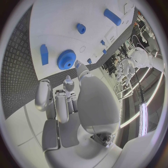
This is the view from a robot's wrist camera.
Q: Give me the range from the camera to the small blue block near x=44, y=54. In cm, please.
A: 5.7
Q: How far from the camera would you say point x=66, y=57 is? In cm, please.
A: 11.7
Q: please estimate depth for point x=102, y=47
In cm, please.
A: 22.7
